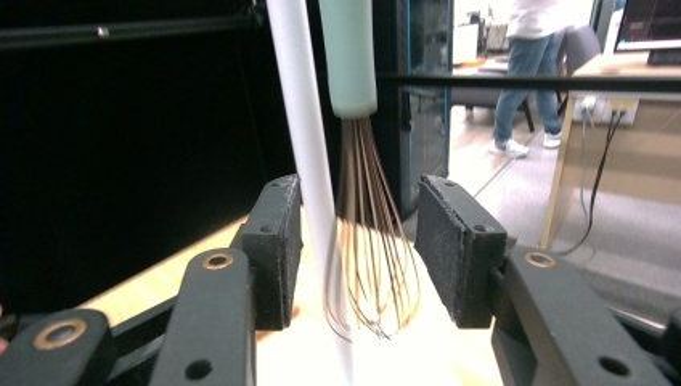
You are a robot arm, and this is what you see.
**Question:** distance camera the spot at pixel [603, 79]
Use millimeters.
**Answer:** approx. 857 mm

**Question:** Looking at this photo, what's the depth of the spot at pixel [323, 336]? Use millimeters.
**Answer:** approx. 397 mm

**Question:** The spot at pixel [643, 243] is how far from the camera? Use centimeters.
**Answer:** approx. 150.3 cm

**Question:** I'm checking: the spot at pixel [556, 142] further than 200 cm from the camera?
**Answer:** yes

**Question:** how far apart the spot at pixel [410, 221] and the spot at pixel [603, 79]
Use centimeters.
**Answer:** approx. 108.2 cm

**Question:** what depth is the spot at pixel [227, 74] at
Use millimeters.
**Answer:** approx. 1276 mm

